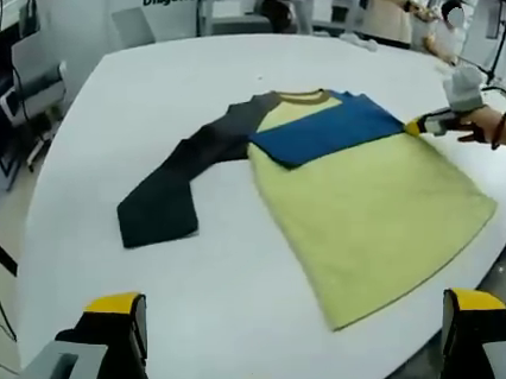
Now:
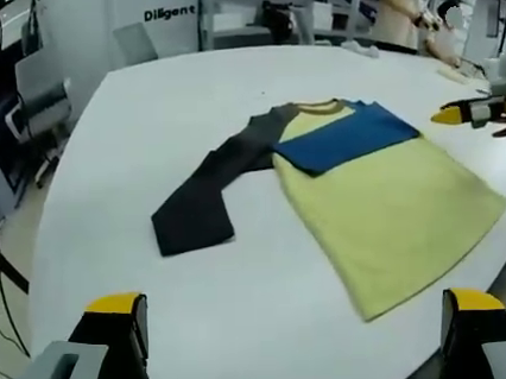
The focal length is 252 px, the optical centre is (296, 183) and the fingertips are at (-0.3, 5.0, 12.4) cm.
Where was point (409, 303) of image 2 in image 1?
[383, 312]
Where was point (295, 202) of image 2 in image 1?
[266, 197]
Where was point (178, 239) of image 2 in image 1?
[142, 231]
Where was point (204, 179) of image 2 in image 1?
[174, 169]
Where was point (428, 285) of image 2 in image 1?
[405, 293]
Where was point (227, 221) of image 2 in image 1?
[192, 214]
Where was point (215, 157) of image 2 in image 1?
[187, 146]
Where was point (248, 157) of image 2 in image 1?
[222, 147]
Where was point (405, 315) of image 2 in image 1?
[380, 323]
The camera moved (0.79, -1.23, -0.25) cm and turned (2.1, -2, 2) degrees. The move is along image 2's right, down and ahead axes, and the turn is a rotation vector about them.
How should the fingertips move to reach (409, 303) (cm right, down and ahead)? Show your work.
In image 1: (383, 312)
Lens distortion: too large to triangulate
Estimated depth: about 21.8 cm
Right of the camera: about 11.5 cm
Down from the camera: about 12.3 cm
From the fingertips = (right, down, depth) - fingertips = (11.5, 12.3, 21.8) - (-0.3, 5.0, 12.4) = (11.8, 7.3, 9.4) cm
Between the fingers? no
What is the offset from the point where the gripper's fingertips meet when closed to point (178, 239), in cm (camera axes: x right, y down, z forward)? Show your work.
In image 1: (142, 231)
Lens distortion: too large to triangulate
Estimated depth: about 25.0 cm
Right of the camera: about -12.9 cm
Down from the camera: about 6.2 cm
From the fingertips = (right, down, depth) - fingertips = (-12.9, 6.2, 25.0) - (-0.3, 5.0, 12.4) = (-12.6, 1.2, 12.6) cm
Between the fingers? no
